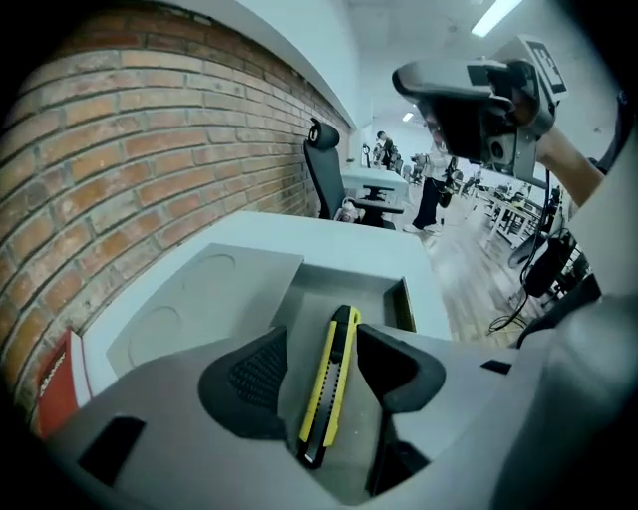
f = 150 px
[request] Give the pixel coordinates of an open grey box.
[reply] (384, 289)
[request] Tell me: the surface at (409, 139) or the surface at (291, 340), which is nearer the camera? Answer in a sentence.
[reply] Looking at the surface at (409, 139) and the surface at (291, 340), the camera sits closer to the surface at (291, 340).
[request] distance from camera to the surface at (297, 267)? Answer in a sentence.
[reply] Measured from the camera, the surface at (297, 267) is 0.184 m away.
